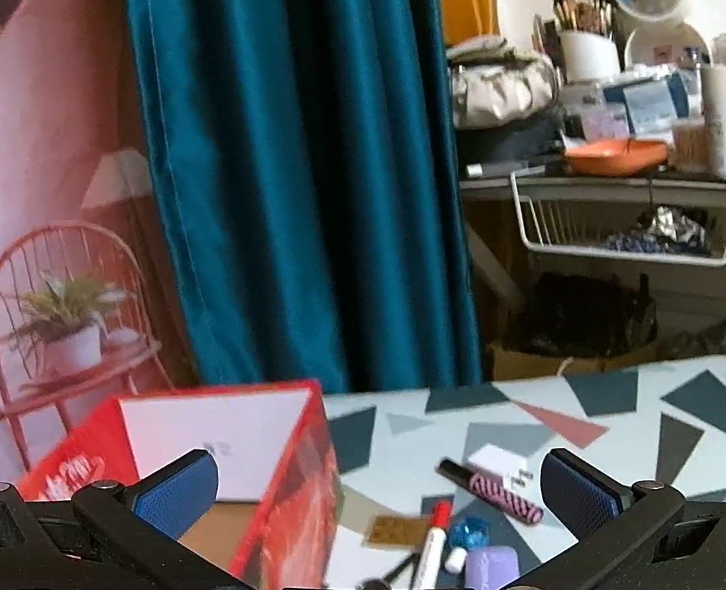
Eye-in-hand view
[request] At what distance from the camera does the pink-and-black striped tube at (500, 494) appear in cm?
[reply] 41
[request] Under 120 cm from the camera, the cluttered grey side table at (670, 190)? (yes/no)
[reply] yes
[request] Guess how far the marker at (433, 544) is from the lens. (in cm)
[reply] 37
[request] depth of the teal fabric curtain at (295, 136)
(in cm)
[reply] 61
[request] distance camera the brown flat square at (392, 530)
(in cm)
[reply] 41
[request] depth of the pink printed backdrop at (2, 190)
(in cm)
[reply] 87
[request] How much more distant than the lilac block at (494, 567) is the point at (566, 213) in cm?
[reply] 43
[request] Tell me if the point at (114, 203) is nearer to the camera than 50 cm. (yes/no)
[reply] no
